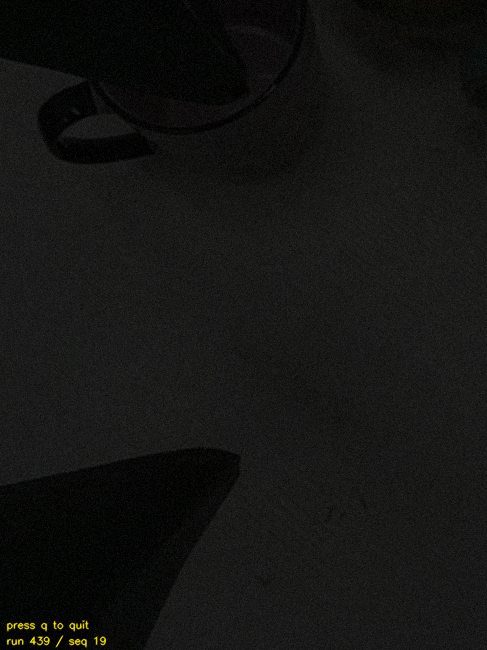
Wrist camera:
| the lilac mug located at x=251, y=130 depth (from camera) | 27.7 cm. |
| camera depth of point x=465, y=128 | 32.6 cm. |
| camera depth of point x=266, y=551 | 33.6 cm. |
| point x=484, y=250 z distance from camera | 32.0 cm. |
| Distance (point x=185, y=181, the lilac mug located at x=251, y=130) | 8.6 cm. |
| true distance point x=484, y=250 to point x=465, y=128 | 5.8 cm. |
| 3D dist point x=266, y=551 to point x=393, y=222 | 16.2 cm. |
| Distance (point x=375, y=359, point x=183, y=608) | 14.6 cm. |
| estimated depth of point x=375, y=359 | 32.9 cm. |
